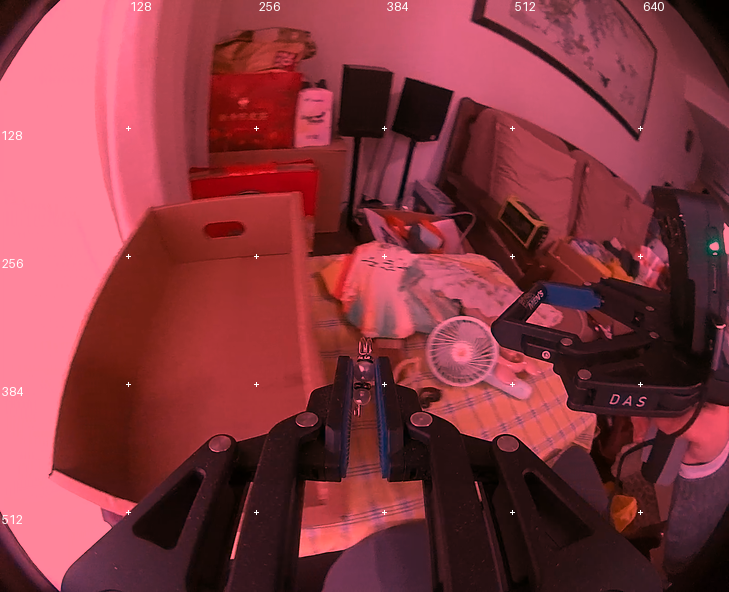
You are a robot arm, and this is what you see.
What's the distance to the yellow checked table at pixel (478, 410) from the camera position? approximately 295 millimetres
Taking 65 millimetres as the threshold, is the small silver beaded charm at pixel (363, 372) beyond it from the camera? yes
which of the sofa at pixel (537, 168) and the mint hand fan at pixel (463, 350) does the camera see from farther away the sofa
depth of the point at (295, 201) approximately 357 millimetres
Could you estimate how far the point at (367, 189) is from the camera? approximately 1168 millimetres
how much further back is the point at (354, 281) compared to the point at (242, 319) approximately 63 millimetres
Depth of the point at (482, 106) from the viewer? approximately 922 millimetres
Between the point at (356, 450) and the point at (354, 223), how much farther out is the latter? approximately 798 millimetres
